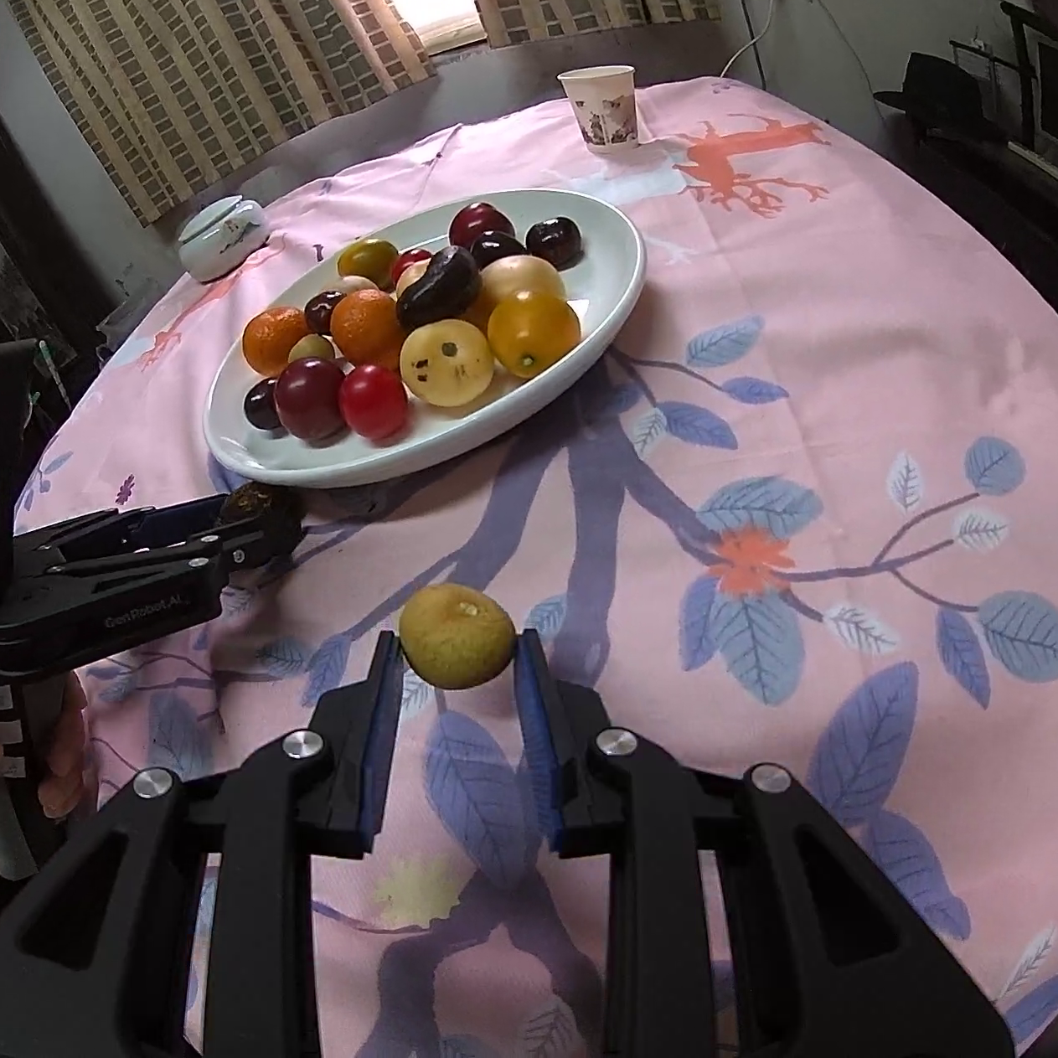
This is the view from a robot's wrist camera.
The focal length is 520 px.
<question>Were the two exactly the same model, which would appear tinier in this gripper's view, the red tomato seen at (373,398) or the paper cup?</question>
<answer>The paper cup</answer>
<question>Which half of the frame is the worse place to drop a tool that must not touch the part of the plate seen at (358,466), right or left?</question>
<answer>Left</answer>
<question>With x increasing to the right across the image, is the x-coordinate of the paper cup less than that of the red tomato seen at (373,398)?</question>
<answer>No</answer>
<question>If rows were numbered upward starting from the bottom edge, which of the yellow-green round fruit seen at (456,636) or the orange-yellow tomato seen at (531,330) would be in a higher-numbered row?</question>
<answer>The orange-yellow tomato</answer>
